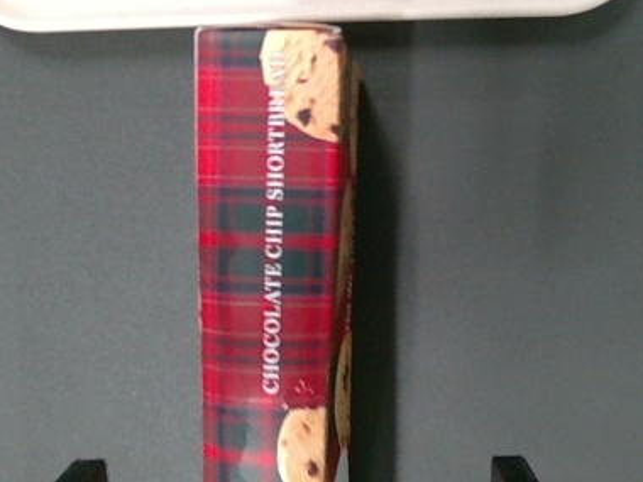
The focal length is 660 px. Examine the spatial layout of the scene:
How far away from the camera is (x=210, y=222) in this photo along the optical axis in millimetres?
182

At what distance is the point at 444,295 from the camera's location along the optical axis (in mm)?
263

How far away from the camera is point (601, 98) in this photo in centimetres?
25.3

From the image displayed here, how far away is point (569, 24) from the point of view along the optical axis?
0.251 metres

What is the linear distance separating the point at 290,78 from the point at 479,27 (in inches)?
4.35

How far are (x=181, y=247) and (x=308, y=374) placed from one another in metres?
0.107

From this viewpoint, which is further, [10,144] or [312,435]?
[10,144]

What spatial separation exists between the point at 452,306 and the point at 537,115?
83 mm

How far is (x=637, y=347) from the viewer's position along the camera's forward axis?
26.0 cm

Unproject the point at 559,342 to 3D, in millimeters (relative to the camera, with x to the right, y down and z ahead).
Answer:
(96, 41, 262)

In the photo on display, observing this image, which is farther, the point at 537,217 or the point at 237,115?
the point at 537,217

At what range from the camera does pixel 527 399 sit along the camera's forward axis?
0.265 meters

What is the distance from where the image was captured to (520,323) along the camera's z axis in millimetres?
262

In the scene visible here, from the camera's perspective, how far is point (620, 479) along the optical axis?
265 mm

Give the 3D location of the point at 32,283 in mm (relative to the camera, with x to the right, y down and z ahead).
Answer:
(-120, 18, 275)

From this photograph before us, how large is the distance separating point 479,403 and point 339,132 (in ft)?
0.466

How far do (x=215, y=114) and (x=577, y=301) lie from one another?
0.541ft

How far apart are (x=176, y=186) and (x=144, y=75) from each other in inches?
1.81

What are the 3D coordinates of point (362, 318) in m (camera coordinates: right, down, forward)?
(0.017, 0.032, 0.267)

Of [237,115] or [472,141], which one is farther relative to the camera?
[472,141]

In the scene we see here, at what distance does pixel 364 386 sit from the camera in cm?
26.9
